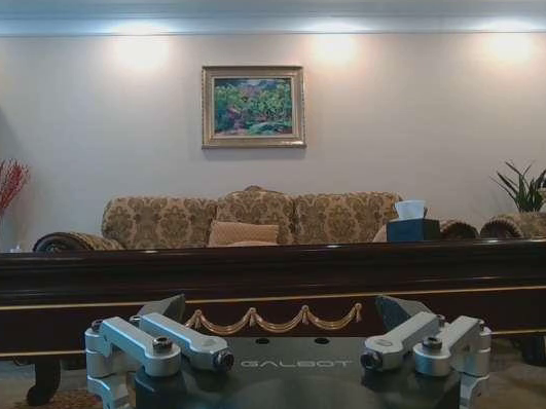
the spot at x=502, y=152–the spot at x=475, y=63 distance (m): 0.8
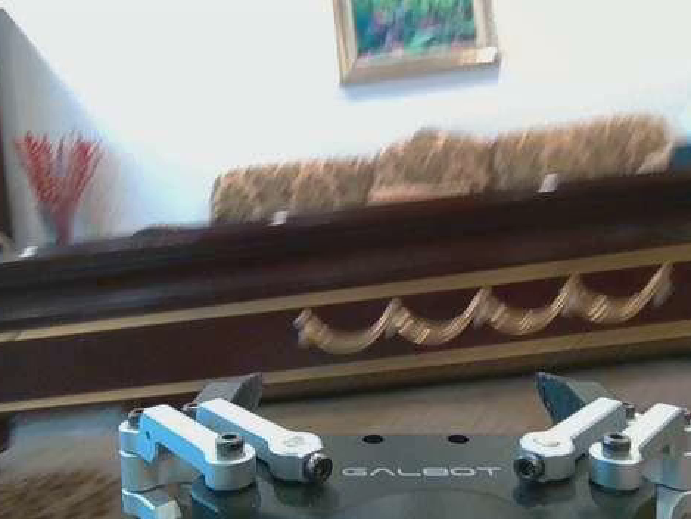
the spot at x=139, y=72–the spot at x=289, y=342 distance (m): 2.8
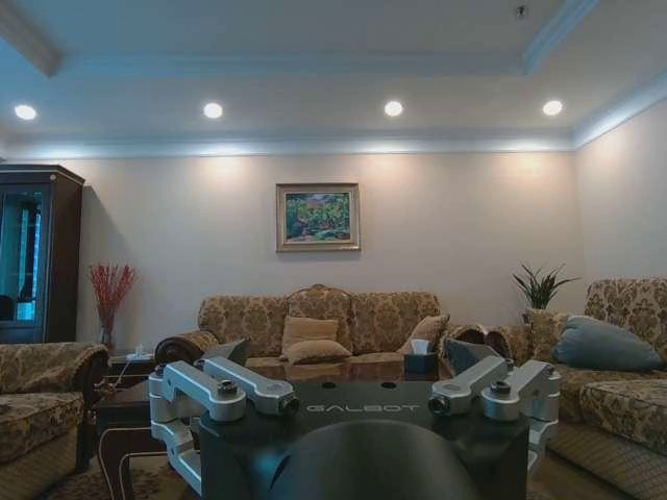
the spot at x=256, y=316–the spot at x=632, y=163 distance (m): 3.4
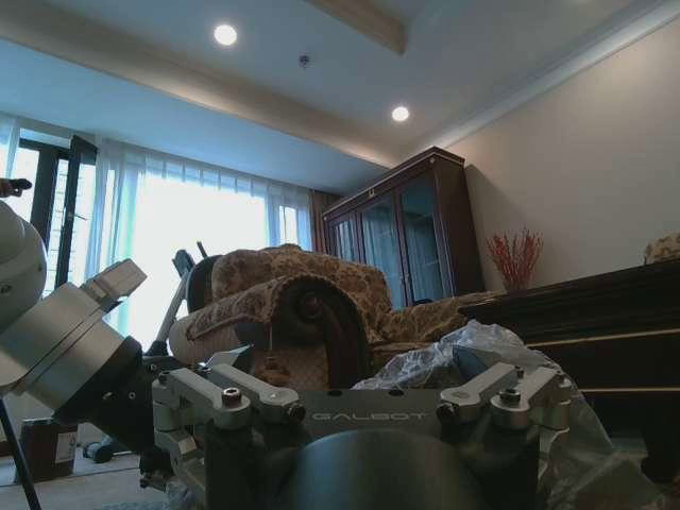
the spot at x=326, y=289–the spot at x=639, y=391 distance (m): 0.8
